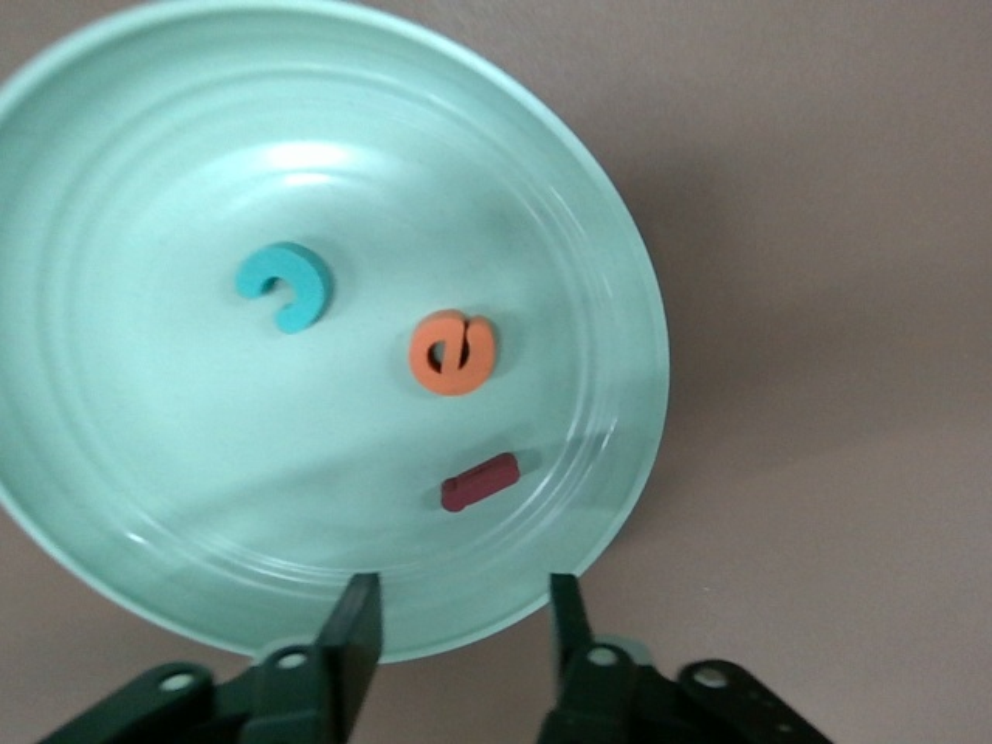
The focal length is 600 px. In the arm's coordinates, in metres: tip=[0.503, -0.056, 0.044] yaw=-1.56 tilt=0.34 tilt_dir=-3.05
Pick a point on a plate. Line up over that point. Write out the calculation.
Plate: at (214, 464)
Spot straight below the gripper: (466, 512)
Offset right in the picture ≈ -0.081 m
Offset up in the picture ≈ 0.021 m
Picture right, in the arm's axes = (cos(yaw), sin(yaw)) = (cos(-1.56), sin(-1.56)) = (0.011, -1.000)
Picture up, in the arm's axes = (-sin(yaw), cos(yaw)) = (1.000, 0.011)
Move = offset right × picture right + offset up × picture up = -0.081 × (0.011, -1.000) + 0.021 × (1.000, 0.011) = (0.020, 0.081) m
New position = tip + move = (0.503, -0.056) + (0.020, 0.081) = (0.523, 0.025) m
Length of the move = √(0.020² + 0.081²) = 0.083 m
Already lined up (within 0.02 m)? 0.083 ≥ 0.02, so no
